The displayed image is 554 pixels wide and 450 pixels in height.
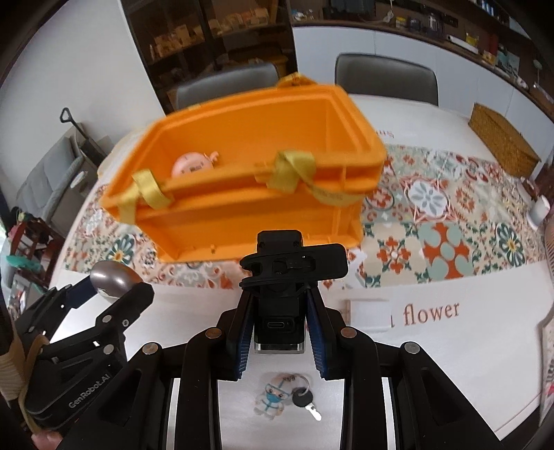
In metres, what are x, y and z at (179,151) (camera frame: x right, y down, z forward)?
(-0.166, -0.143, 0.304)

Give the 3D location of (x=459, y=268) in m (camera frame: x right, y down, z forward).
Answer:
(0.253, 0.043, 0.221)

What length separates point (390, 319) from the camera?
0.630 feet

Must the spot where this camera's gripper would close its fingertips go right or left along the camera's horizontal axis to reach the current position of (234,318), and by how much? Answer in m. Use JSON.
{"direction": "left", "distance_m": 0.021}

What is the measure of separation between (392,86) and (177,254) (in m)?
0.762

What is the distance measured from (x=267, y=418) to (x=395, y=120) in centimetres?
63.9

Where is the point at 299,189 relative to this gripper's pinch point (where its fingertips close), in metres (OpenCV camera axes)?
(0.014, -0.075, 0.038)

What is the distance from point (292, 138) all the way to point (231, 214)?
0.575ft

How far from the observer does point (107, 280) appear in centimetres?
11.4

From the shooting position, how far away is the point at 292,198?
0.196 meters

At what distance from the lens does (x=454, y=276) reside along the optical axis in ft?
0.715

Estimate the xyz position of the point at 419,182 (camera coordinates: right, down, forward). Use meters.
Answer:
(0.245, -0.098, 0.309)

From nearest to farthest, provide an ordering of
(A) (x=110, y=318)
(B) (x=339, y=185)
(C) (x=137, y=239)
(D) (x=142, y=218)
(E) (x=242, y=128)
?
(A) (x=110, y=318), (B) (x=339, y=185), (D) (x=142, y=218), (E) (x=242, y=128), (C) (x=137, y=239)

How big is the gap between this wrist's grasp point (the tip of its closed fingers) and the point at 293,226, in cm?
12.3

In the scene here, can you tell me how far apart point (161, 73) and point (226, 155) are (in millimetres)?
1182

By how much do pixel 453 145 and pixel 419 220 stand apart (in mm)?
310

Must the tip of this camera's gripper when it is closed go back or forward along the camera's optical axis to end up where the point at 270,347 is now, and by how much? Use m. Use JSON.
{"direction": "back", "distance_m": 0.027}

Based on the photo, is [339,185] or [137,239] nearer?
[339,185]

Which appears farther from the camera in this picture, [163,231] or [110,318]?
[163,231]

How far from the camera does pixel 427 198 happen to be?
29.0cm

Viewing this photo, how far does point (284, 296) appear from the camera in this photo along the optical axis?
0.340ft

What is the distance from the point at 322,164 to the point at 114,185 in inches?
8.93

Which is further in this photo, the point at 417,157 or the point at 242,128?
the point at 417,157

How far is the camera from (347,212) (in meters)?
0.214

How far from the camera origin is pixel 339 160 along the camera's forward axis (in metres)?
0.145

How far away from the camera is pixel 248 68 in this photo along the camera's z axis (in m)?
0.521

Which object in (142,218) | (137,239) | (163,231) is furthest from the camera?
(137,239)
